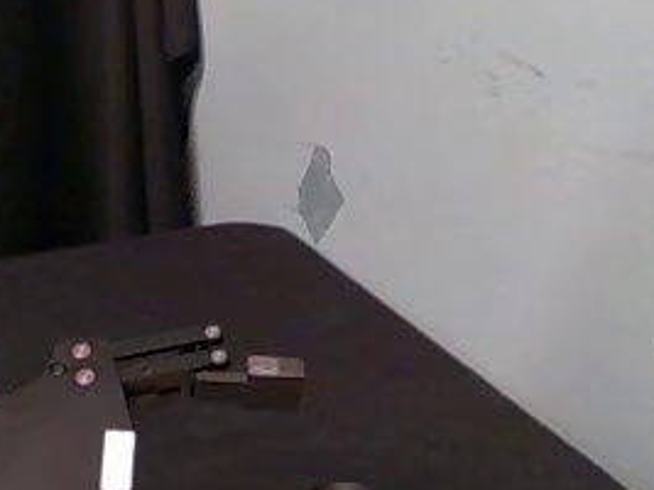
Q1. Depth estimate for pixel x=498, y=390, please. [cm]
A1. I'd estimate 54.0 cm.

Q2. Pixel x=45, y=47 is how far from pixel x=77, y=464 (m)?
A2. Just about 0.675 m.

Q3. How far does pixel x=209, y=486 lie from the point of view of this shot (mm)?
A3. Looks like 452 mm.

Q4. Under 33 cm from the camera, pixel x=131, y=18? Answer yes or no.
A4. No

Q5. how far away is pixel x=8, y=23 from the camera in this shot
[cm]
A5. Approximately 83.3 cm.

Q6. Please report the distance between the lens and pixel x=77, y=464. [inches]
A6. Close to 9.9 in.

